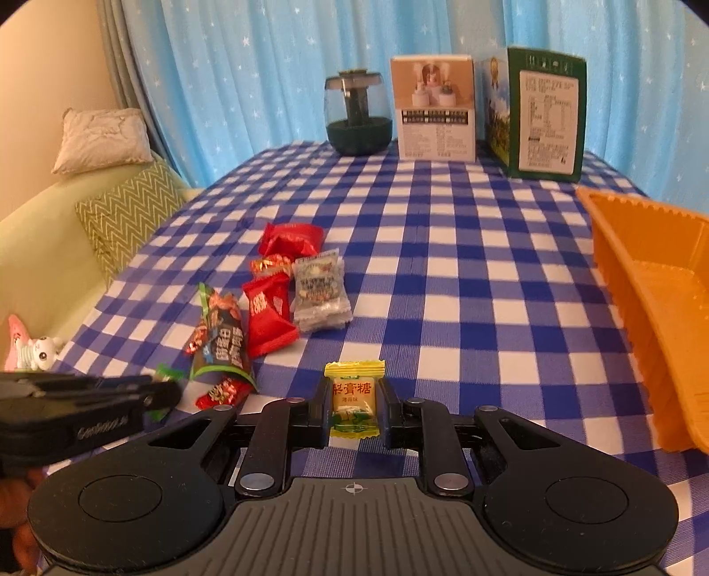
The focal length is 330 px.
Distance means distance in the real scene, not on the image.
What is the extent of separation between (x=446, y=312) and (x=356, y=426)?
0.154 metres

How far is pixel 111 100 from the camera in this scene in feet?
3.428

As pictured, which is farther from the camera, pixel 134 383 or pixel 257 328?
pixel 257 328

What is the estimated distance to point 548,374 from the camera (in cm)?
19.6

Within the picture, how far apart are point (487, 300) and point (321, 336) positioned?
0.452ft

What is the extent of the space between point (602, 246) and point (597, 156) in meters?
0.500

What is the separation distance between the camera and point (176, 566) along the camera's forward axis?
1.28 inches

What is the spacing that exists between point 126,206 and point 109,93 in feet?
2.517

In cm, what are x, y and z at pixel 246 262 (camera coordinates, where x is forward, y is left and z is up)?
(34.8, 11.7, 4.7)

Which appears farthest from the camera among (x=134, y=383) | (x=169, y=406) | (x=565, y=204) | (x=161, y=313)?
(x=565, y=204)

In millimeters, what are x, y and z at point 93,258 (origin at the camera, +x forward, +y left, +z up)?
(982, 999, 185)

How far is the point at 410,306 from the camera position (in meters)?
0.265

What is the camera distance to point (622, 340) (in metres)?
0.201

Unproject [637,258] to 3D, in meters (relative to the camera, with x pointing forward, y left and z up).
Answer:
(0.258, -0.307, 0.052)

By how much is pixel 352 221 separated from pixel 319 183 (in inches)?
5.82

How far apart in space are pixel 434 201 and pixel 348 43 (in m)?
0.627

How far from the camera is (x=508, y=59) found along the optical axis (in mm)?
315

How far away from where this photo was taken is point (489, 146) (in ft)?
1.676

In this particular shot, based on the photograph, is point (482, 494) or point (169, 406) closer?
point (482, 494)

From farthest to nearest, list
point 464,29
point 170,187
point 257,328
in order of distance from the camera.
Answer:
point 170,187 → point 464,29 → point 257,328

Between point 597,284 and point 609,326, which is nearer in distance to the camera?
point 609,326

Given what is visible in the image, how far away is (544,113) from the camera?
35.3 cm

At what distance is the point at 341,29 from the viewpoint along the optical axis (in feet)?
2.103
